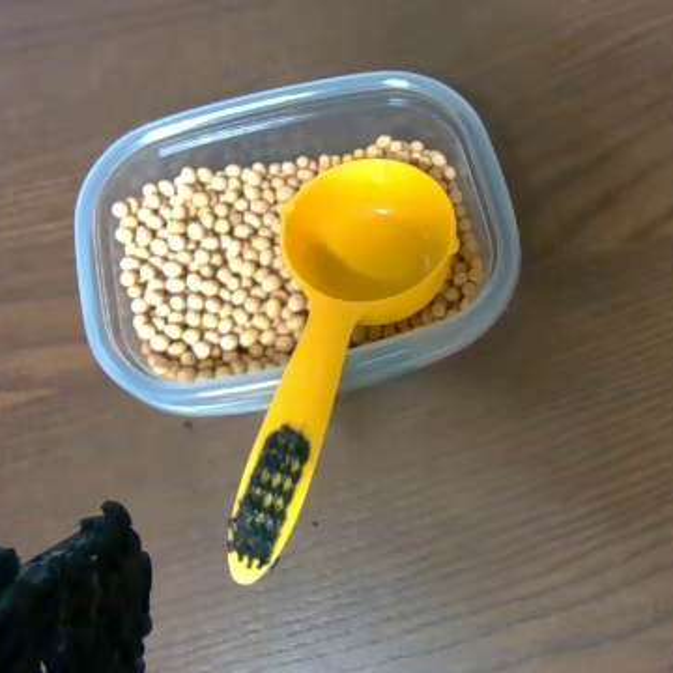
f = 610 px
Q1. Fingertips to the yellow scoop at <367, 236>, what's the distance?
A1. 168 mm.

